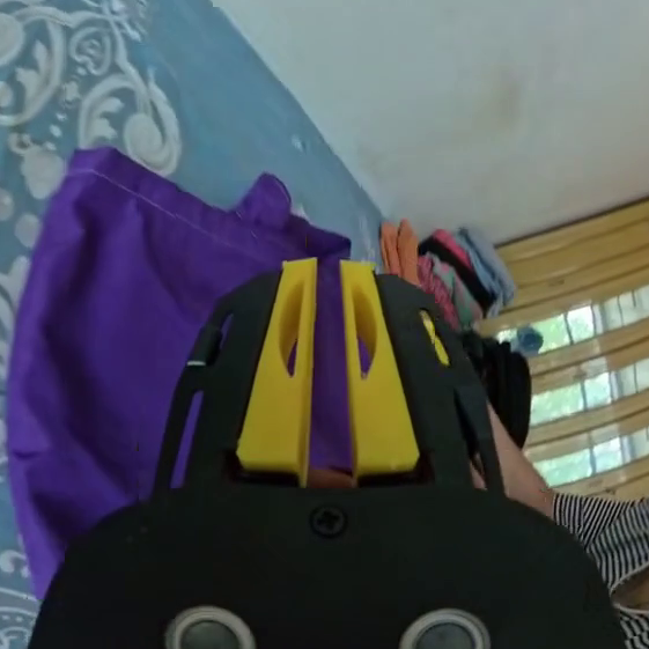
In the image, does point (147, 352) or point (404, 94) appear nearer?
point (147, 352)

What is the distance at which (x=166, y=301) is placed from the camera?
28.9 cm

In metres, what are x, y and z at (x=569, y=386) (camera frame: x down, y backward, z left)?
(0.488, -1.860, -1.680)

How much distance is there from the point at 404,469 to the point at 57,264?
261 mm

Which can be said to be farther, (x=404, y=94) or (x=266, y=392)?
(x=404, y=94)

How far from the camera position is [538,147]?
107.8 centimetres

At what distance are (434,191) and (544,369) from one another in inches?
59.38

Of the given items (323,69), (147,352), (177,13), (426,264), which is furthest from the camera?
(426,264)

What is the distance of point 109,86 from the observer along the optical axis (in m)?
0.246

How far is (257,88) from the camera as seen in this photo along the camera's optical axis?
0.552 metres

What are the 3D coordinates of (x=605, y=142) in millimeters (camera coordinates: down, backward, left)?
(-821, -1042, -1380)

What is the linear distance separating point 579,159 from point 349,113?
1.257 meters

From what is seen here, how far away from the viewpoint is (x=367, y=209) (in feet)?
3.933

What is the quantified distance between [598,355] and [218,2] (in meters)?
2.667

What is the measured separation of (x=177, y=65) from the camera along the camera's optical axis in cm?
34.4

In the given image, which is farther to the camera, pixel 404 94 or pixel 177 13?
pixel 404 94

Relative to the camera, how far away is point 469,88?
30.14 inches

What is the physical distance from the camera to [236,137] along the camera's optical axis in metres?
0.466

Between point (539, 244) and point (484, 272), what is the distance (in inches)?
28.72

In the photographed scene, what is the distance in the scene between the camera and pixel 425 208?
1500 mm

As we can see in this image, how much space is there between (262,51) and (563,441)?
8.879ft

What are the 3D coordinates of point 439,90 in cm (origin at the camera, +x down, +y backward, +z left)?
(-69.2, -77.5, -35.0)

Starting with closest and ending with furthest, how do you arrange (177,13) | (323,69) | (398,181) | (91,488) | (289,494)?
(289,494), (91,488), (177,13), (323,69), (398,181)
